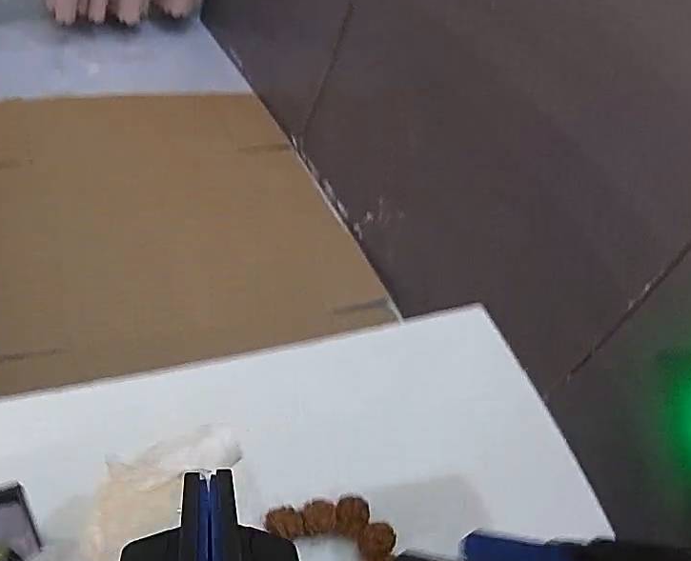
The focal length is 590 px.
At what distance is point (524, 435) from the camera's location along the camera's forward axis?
35.8 centimetres

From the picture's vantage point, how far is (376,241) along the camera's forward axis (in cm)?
109.8

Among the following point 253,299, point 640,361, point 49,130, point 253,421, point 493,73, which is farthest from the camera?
point 49,130

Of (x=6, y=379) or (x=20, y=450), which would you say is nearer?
(x=20, y=450)

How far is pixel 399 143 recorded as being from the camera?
3.322 feet

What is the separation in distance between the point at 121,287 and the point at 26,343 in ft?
0.598

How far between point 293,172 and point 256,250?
0.268 metres

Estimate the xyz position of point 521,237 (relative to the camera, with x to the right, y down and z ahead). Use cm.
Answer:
(25.7, -6.4, 82.1)

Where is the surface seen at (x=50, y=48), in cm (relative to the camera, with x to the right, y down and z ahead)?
(-72.1, -62.8, 129.8)

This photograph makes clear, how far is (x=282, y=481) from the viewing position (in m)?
0.279

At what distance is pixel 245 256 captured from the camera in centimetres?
101.6

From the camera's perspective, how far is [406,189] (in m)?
1.018

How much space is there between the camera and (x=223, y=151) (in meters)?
1.202

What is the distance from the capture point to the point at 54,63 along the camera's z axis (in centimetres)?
125.1

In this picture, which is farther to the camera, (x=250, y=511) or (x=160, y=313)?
(x=160, y=313)

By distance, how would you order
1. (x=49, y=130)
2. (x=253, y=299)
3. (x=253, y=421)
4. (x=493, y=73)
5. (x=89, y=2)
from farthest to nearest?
(x=89, y=2), (x=49, y=130), (x=253, y=299), (x=493, y=73), (x=253, y=421)

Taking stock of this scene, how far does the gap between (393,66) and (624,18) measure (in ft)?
1.520

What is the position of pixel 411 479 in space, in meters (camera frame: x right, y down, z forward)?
(0.039, 0.107, 0.308)

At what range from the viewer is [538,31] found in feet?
2.422

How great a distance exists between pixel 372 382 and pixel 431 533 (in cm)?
9.6

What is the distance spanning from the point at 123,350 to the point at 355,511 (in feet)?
2.051

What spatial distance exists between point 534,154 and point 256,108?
793 mm

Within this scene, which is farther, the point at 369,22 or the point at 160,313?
the point at 369,22
